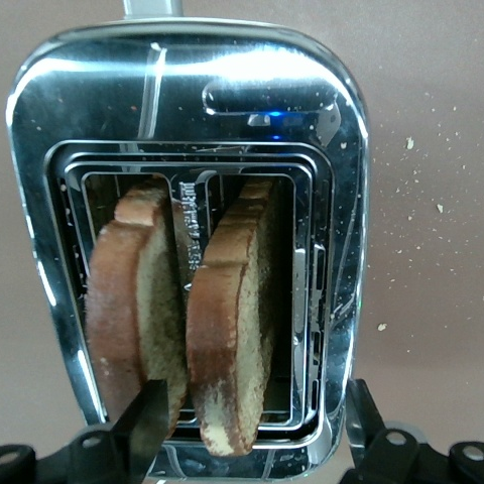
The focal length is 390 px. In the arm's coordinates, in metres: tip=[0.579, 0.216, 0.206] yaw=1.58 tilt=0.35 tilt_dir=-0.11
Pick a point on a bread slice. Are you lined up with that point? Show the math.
Bread slice: pixel (133, 299)
Going straight down, the gripper lands at: (258, 377)
Error right in the image ≈ -0.042 m
Error up in the image ≈ 0.050 m
Image right, in the arm's axes = (cos(yaw), sin(yaw)) = (cos(1.58), sin(1.58)) = (-0.009, 1.000)
Image up, in the arm's axes = (-sin(yaw), cos(yaw)) = (-1.000, -0.009)
Move = error right * image right + error up * image up = -0.042 * (-0.009, 1.000) + 0.050 * (-1.000, -0.009) = (-0.050, -0.042) m
Goal = tip + move = (0.579, 0.216) + (-0.050, -0.042) = (0.529, 0.174) m
Length of the move = sqrt((-0.050)^2 + (-0.042)^2) = 0.065 m
Lined up (within 0.02 m)? 0.065 >= 0.02, so no
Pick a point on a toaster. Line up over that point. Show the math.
Toaster: pixel (205, 105)
Going straight down, the gripper lands at: (258, 377)
Error right in the image ≈ -0.017 m
Error up in the image ≈ 0.113 m
Image right, in the arm's axes = (cos(yaw), sin(yaw)) = (cos(1.58), sin(1.58)) = (-0.009, 1.000)
Image up, in the arm's axes = (-sin(yaw), cos(yaw)) = (-1.000, -0.009)
Move = error right * image right + error up * image up = -0.017 * (-0.009, 1.000) + 0.113 * (-1.000, -0.009) = (-0.113, -0.018) m
Goal = tip + move = (0.579, 0.216) + (-0.113, -0.018) = (0.466, 0.198) m
Length of the move = sqrt((-0.113)^2 + (-0.018)^2) = 0.114 m
Lined up already (within 0.02 m)? 0.114 >= 0.02, so no
